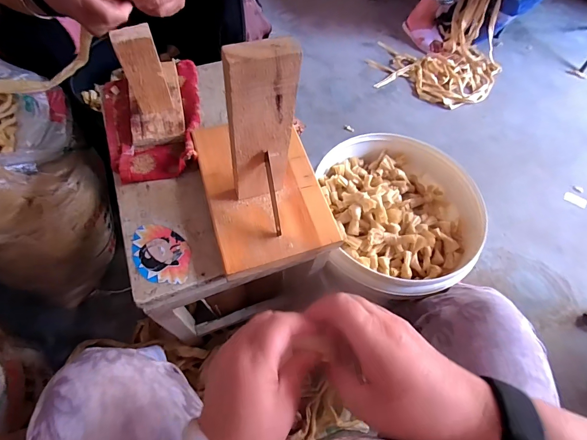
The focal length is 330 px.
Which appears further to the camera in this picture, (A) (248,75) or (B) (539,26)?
(B) (539,26)

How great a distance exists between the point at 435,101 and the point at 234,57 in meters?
1.091

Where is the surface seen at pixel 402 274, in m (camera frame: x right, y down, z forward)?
(0.172, 0.086, 0.540)

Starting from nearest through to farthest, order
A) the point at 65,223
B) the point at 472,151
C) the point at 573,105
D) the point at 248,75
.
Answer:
the point at 248,75 < the point at 65,223 < the point at 472,151 < the point at 573,105

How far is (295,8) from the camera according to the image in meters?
1.333

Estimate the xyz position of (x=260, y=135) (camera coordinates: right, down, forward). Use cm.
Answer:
(-3.2, -8.0, 30.7)

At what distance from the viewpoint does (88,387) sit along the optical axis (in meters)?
0.294

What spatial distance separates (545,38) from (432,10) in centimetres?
49.2

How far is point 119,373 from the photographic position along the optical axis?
31.5cm

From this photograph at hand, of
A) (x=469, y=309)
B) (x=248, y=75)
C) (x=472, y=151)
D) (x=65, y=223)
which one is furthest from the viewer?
(x=472, y=151)

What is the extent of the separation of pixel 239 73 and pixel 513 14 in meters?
1.325

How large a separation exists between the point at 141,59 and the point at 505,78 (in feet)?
4.227

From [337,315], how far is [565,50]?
163.3cm

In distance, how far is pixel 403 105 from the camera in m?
1.140

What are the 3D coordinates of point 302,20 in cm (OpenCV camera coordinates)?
(3.2, -81.0, 132.8)

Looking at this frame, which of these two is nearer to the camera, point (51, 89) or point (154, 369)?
point (154, 369)

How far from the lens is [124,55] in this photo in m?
0.360

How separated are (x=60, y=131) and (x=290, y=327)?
1.821ft

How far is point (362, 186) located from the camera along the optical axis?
609 millimetres

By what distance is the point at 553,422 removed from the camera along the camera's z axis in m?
0.221

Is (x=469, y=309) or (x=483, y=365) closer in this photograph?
(x=483, y=365)

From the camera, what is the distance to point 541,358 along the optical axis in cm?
36.2

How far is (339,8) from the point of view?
4.505 feet
